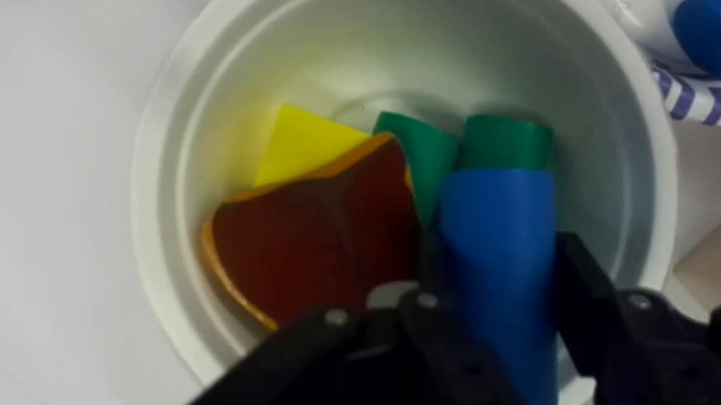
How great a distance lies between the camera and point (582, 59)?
195mm

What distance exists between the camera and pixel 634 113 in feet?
0.624

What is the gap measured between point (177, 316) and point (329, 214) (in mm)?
47

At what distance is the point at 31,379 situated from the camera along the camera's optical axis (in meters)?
0.236

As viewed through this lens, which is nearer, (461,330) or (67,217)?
(461,330)

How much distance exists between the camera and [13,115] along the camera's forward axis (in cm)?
23.1

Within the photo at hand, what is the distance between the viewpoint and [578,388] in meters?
0.173

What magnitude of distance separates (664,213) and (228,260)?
0.132 meters

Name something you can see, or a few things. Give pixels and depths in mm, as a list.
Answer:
- blue block (500,211): 151 mm

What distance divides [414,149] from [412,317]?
0.319ft

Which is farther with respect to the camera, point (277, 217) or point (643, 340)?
point (277, 217)

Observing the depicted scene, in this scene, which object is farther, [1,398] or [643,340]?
[1,398]

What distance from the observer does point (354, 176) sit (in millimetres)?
178

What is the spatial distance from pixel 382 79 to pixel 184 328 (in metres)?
0.112

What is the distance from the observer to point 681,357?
0.099 m

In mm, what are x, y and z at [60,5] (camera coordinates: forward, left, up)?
(229, 108, 71)

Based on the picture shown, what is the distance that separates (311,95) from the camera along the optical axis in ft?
0.717

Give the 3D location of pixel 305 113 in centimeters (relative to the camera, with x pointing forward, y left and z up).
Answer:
(20.0, 1.7, 2.9)
